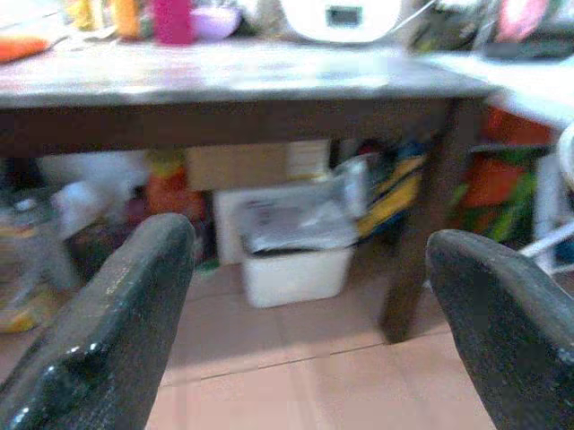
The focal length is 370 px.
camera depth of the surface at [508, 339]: 6.9 cm
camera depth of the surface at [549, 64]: 87.4 cm
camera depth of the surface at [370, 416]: 84.2 cm
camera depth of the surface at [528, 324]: 6.4 cm
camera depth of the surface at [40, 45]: 67.2 cm
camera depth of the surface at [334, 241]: 98.6 cm
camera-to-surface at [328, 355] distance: 96.8 cm
